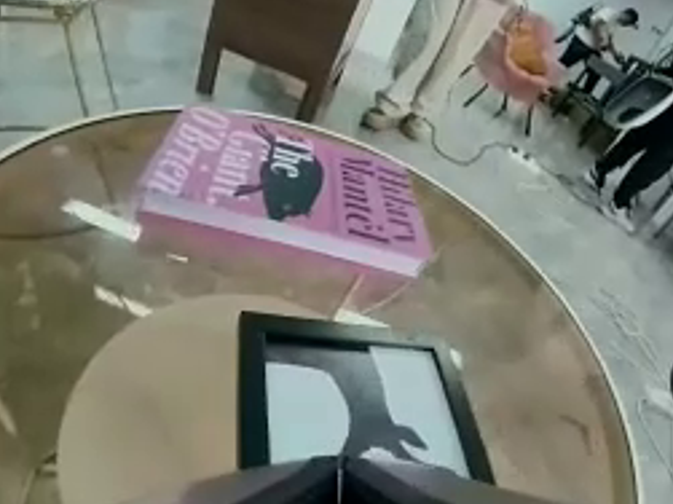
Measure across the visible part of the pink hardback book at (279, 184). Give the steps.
Real size ≈ 23.8 cm
Opposite edges: (154, 156), (418, 216)
Size in pixels = sqrt((418 - 154)^2 + (216 - 156)^2) = 271 px
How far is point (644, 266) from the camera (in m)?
1.986
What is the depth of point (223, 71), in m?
1.648
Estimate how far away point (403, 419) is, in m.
0.242
